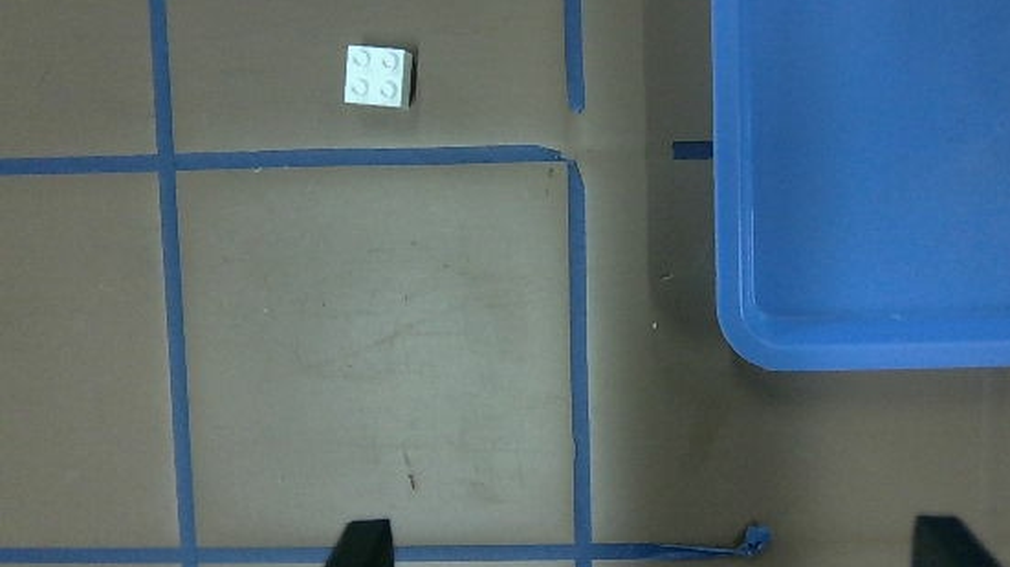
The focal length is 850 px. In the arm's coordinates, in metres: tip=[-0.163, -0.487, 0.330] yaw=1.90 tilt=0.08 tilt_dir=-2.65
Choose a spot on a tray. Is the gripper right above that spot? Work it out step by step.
Tray: pixel (943, 44)
Where the gripper would land: (625, 297)
Error right in the picture ≈ 0.183 m
Error up in the picture ≈ 0.142 m
Picture right, in the arm's axes = (cos(yaw), sin(yaw)) = (cos(1.90), sin(1.90)) = (-0.323, 0.946)
Picture up, in the arm's axes = (-sin(yaw), cos(yaw)) = (-0.946, -0.323)
Move = error right × picture right + error up × picture up = 0.183 × (-0.323, 0.946) + 0.142 × (-0.946, -0.323) = (-0.193, 0.127) m
Goal = tip + move = (-0.163, -0.487) + (-0.193, 0.127) = (-0.356, -0.360) m
Distance to move = √((-0.193)² + 0.127²) = 0.231 m
Lined up (within 0.02 m)? 0.231 ≥ 0.02, so no
